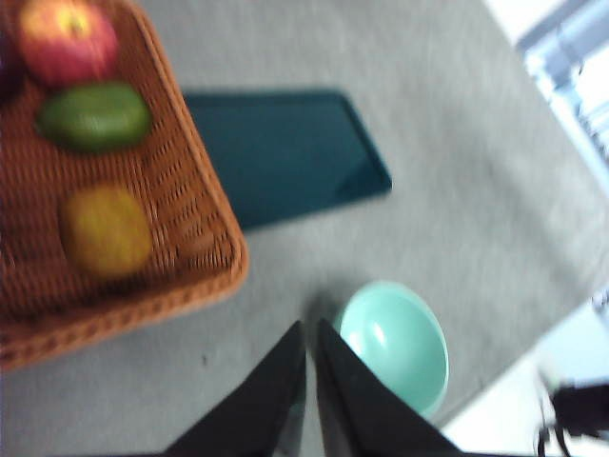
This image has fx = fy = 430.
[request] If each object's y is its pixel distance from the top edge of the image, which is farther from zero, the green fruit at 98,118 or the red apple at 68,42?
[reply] the green fruit
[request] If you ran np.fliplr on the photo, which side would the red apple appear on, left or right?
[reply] right
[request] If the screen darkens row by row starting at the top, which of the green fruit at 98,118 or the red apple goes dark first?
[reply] the red apple
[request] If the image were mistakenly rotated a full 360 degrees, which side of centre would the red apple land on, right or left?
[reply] left
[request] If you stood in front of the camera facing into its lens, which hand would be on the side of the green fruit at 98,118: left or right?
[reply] right
